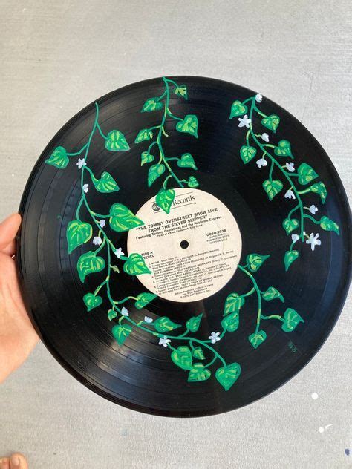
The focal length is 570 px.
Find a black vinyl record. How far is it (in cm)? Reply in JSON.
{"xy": [183, 246], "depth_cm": 51.8}
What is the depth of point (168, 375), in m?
0.50
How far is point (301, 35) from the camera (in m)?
0.62
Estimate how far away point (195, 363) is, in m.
0.50
